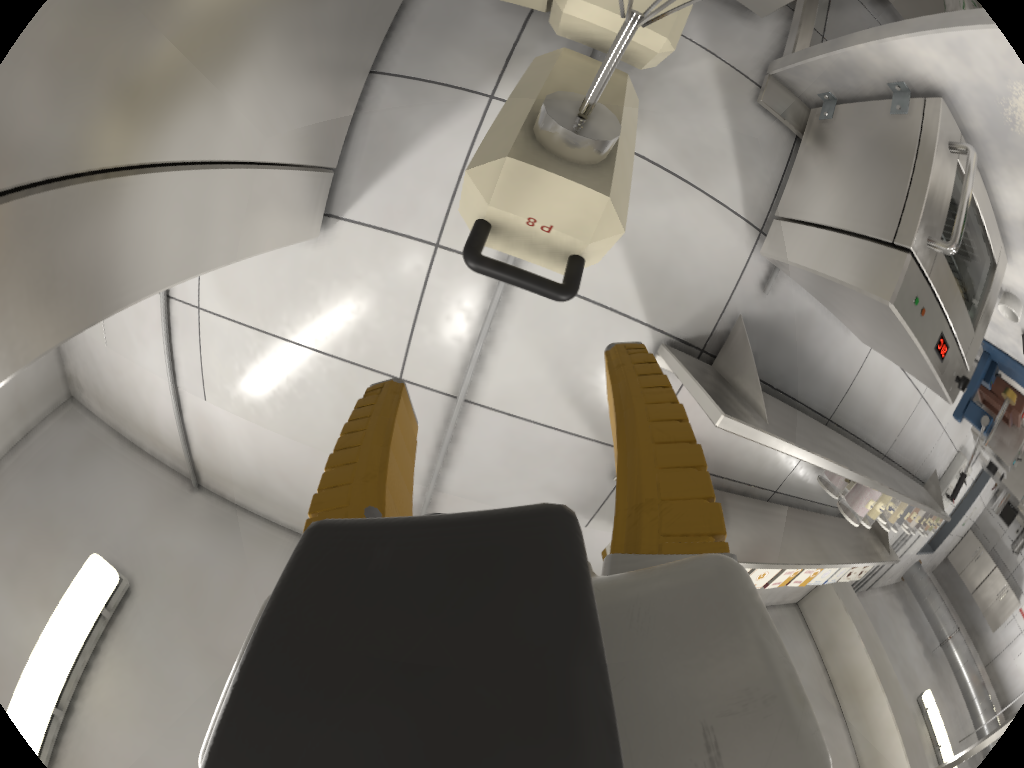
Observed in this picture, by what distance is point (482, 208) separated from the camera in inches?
12.51

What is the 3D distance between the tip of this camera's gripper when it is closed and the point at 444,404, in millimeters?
645

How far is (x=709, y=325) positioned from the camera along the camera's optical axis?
0.698m

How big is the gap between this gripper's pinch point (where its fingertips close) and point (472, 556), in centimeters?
14.1

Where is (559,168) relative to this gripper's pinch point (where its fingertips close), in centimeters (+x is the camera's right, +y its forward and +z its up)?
(4.6, 12.1, 19.9)

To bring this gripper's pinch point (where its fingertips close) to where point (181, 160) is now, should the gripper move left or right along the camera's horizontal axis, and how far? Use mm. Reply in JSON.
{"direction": "left", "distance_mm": 324}

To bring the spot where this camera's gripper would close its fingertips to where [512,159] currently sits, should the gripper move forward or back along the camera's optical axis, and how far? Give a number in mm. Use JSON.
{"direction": "forward", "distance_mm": 112}

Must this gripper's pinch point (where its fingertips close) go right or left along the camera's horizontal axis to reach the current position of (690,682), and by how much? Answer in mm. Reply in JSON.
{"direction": "right", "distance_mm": 23}

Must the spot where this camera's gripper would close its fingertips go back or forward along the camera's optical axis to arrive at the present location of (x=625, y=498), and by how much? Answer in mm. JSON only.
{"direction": "back", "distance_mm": 93}

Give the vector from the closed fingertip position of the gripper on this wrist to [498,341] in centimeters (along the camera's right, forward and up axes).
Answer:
(-2.5, 55.6, 8.8)

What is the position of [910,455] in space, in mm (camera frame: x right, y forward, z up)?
(1855, 929, -333)

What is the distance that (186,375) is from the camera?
767 millimetres

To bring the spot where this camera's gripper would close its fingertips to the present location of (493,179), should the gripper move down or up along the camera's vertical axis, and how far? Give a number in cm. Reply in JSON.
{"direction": "up", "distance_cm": 18.8}

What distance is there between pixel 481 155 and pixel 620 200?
0.145 meters

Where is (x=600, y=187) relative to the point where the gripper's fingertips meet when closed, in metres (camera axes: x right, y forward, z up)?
(0.084, 0.127, 0.184)

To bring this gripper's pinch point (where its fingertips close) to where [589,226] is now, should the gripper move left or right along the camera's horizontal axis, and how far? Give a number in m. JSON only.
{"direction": "right", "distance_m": 0.074}

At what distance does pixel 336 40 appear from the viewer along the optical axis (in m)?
0.312

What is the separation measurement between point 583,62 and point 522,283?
1.189 feet

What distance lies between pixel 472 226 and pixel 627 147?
0.208m

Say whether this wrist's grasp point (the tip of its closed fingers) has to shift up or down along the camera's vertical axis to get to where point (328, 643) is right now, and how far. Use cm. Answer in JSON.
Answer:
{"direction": "down", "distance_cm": 1.8}
